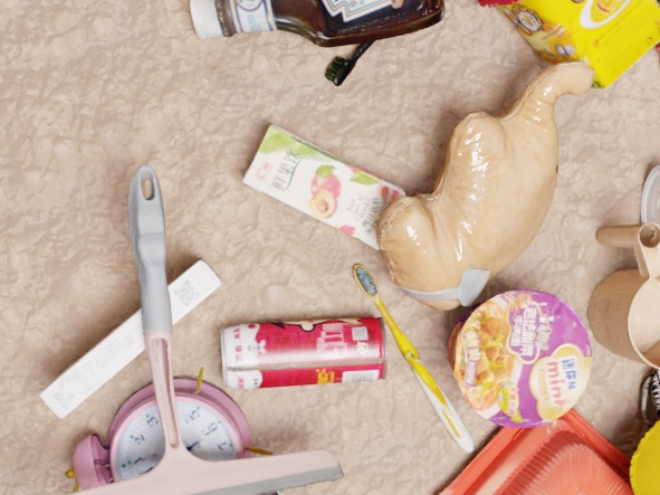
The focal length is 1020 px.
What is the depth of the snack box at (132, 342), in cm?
79.8
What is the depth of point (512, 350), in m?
0.797
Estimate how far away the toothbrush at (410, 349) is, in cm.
87.5
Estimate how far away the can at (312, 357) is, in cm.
83.9
